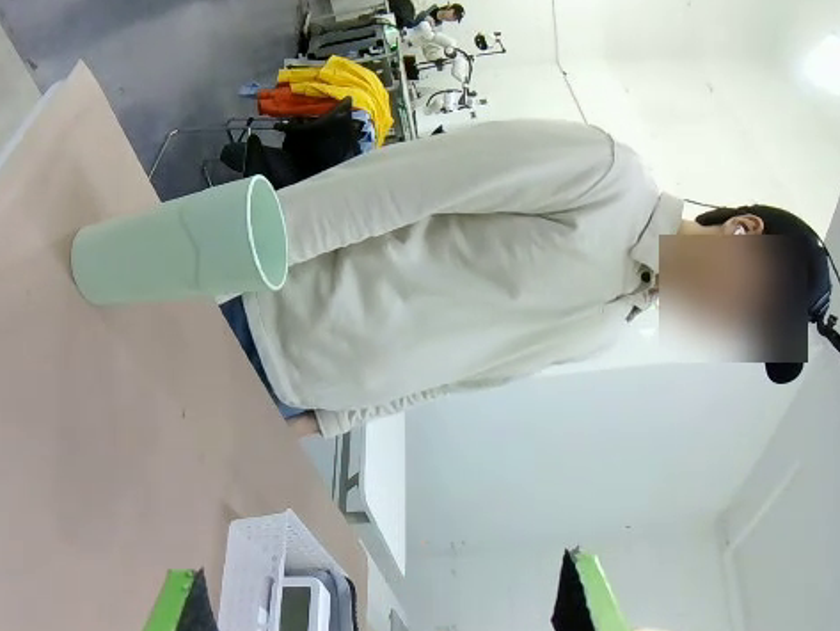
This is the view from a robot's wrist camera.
[request] Report the longest visible dimension of the pale green cup.
A. 37.1 cm
B. 8.3 cm
C. 17.5 cm
[reply] C
[request] To pick up the pale green cup, how wide is it across?
A. 4.4 cm
B. 20.9 cm
C. 7.4 cm
D. 12.4 cm
[reply] C
[request] Estimate the distance from the camera to the basket.
A. 18.5 cm
B. 34.9 cm
C. 65.5 cm
D. 123.3 cm
[reply] C
[request] the depth at the person?
A. 86.8 cm
B. 48.1 cm
C. 26.7 cm
[reply] A
[request] Which one's further back, the pale green cup or the small white box?
A. the pale green cup
B. the small white box
[reply] B
